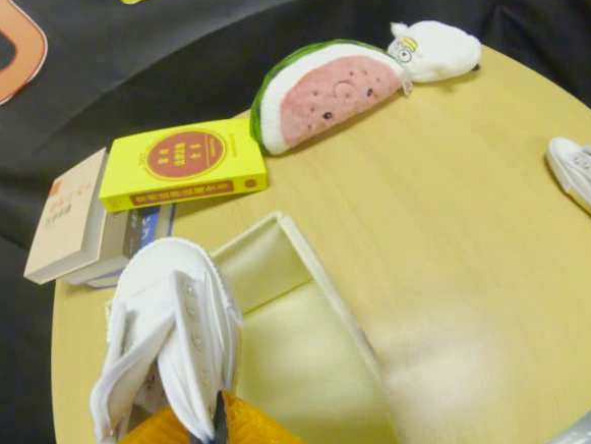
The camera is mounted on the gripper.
Query: For this image, determine the depth of the white shoe located at (x=170, y=334).
A: 4.8 inches B: 3.0 inches
Result: A
Query: Work out how far the open storage box located at (x=307, y=338) is from the camera's viewpoint.
A: 20.7 inches B: 13.7 inches C: 9.1 inches D: 31.2 inches
Result: B
Query: Need to know the nearer one: the spot at pixel (x=261, y=373) or the spot at pixel (x=20, y=398).
A: the spot at pixel (x=20, y=398) B: the spot at pixel (x=261, y=373)
Result: B
Query: How far off is the spot at pixel (x=65, y=365) from whoever took this picture?
A: 6.2 inches B: 27.7 inches C: 10.2 inches D: 16.8 inches
Result: D
Query: Need depth of the spot at pixel (x=219, y=246) from the camera.
A: 12.0 inches B: 19.0 inches C: 7.6 inches
Result: B
Query: Tell me the distance between the camera and the spot at pixel (x=400, y=191).
A: 17.6 inches B: 11.9 inches
Result: A
Query: Give me the range from the camera to the spot at pixel (x=204, y=182).
A: 38.9 inches B: 13.1 inches C: 18.9 inches D: 27.1 inches
Result: C
Query: What's the depth to the spot at pixel (x=264, y=118)?
A: 41.0 inches B: 19.6 inches
Result: B
